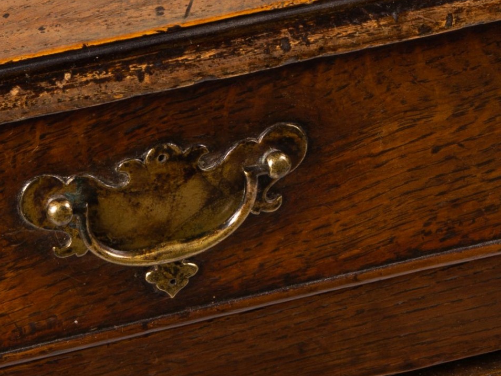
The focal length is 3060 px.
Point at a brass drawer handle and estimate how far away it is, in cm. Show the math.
Position in the image: (162, 202)
Edges: (31, 230), (306, 152)
Size in the image = √((306 − 31)² + (230 − 152)²) = 286 px
Physical size ≈ 9.8 cm
Distance from the camera = focal length × physical size ÷ size in the image = 3060 × 9.8 ÷ 286 = 104.9 cm
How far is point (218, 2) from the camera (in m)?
0.99
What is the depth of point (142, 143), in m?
1.04
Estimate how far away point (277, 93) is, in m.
1.05
